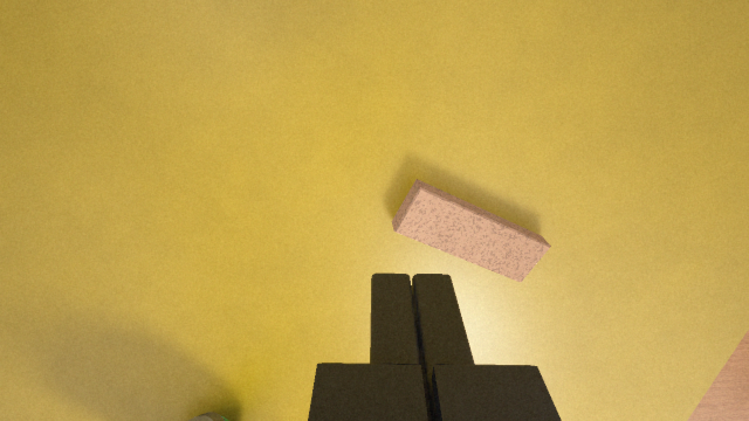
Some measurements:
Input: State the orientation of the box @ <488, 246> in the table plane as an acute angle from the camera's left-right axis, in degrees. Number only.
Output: 26
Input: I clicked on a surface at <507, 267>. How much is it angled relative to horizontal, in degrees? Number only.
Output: 0
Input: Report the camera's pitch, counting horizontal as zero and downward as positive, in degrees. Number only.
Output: 63
